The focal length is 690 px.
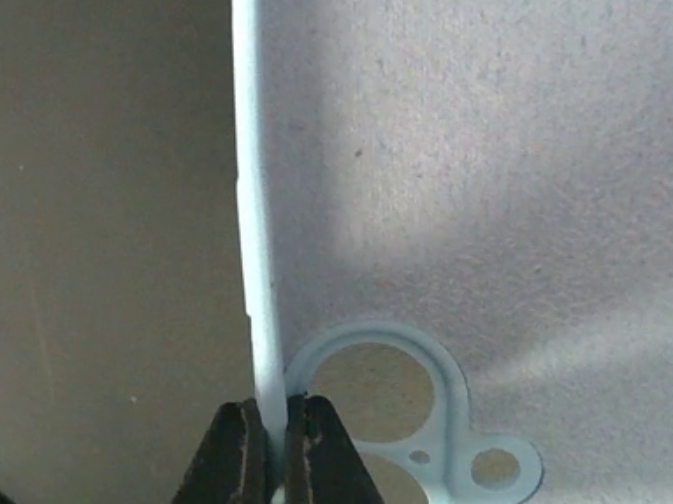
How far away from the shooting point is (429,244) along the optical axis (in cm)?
12.3

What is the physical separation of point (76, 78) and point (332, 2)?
86 millimetres

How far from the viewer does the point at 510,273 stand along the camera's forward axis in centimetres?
11.6

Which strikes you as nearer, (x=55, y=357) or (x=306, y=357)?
(x=306, y=357)

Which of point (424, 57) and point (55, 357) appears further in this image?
point (55, 357)

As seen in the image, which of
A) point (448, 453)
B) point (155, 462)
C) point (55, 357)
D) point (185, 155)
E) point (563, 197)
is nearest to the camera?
point (563, 197)

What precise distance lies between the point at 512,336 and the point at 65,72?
13.0cm

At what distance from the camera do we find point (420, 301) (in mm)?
128

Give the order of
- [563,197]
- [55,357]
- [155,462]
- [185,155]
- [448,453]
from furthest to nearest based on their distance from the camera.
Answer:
[55,357] > [155,462] > [185,155] > [448,453] > [563,197]

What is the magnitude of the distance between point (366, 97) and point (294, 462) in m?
0.068

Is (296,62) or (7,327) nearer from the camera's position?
(296,62)

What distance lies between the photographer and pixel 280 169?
0.137 meters

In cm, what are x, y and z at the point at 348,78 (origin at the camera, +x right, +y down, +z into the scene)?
(0.2, -3.1, 12.3)

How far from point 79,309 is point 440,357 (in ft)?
0.389

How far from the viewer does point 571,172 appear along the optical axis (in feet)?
0.347

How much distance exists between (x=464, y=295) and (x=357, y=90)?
0.132 feet

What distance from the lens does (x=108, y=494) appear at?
0.713ft

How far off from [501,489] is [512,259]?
0.042 metres

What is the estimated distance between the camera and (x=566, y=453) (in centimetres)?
12.0

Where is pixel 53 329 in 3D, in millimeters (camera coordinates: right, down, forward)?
(-90, 25, 212)

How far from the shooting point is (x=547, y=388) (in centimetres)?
11.8

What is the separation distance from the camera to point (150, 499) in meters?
0.203

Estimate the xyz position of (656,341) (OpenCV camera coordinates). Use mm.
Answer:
(46, 13, 107)
